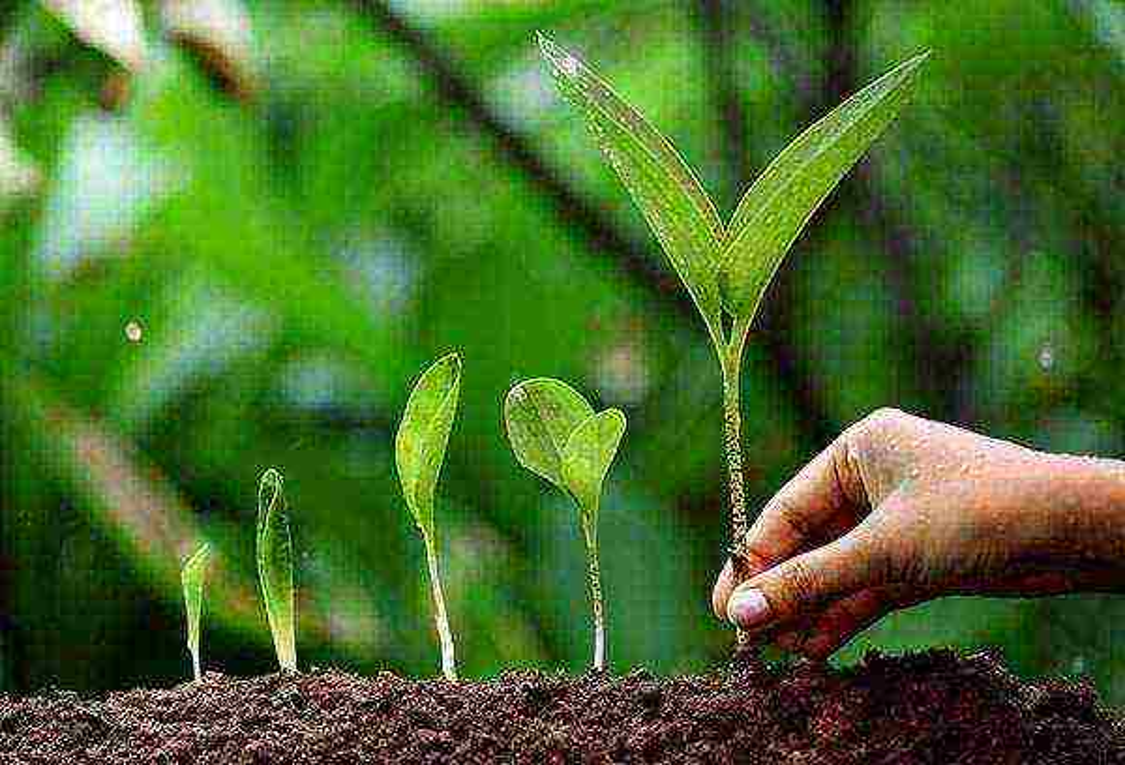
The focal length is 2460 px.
- Say the depth of the thin stem seen at (734, 460). Use centimeters. Return JSON.
- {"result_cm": 72.4}
- I want to know how far the seedling seen at (752, 222) is from the camera. Use centimeters. Return JSON.
- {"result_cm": 69.7}
- What depth would a depth sensor at the camera report for the point at (998, 276) (centimeters)? Return JSON.
- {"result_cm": 97.1}
- distance camera the point at (113, 252)
Use centimeters. Return JSON.
- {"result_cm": 98.6}
- Depth reading at the point at (698, 439) (centimeters)? Return JSON.
- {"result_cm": 99.4}
- Tell me the distance from the viewpoint to the point at (4, 300). Use centimeters. Return JSON.
- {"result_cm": 99.2}
- How far is it from the seedling seen at (752, 222) over to the thin stem seen at (734, 460) (centimeters)? Return JSON.
- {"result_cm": 7.4}
